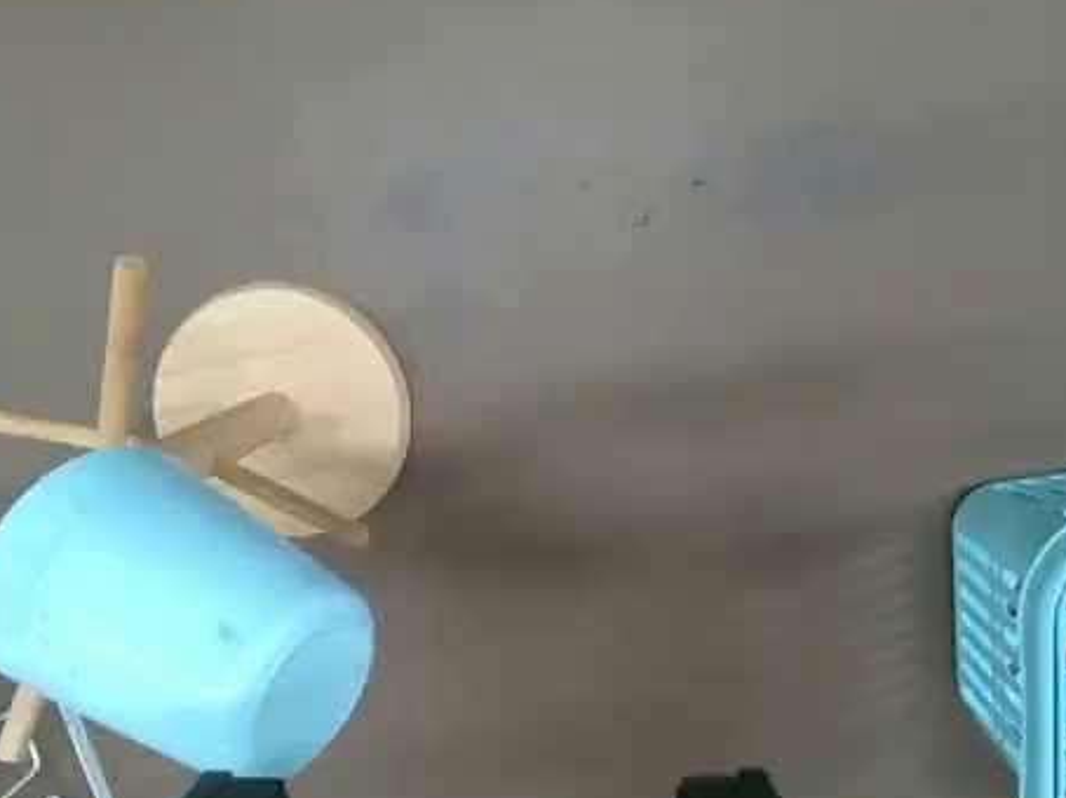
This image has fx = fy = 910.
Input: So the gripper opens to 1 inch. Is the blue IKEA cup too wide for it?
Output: yes
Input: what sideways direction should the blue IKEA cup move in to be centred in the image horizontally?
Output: right
